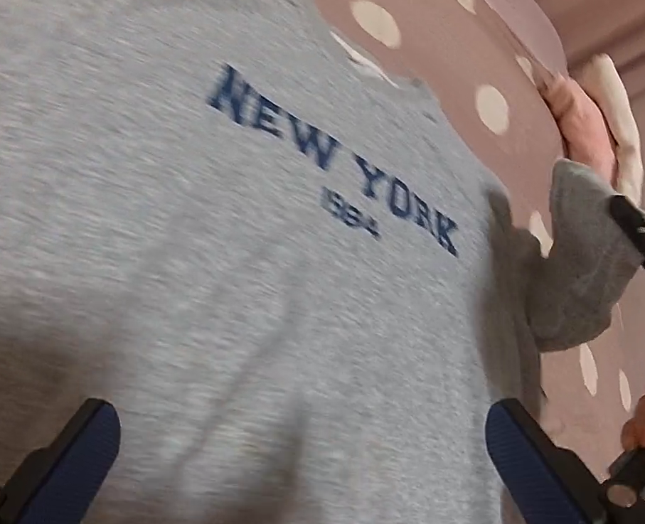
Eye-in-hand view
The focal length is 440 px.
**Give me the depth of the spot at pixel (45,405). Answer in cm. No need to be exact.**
12 cm

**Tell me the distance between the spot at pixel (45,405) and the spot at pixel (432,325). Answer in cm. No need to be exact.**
23 cm

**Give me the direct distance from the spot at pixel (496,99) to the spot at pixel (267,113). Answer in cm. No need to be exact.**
41 cm

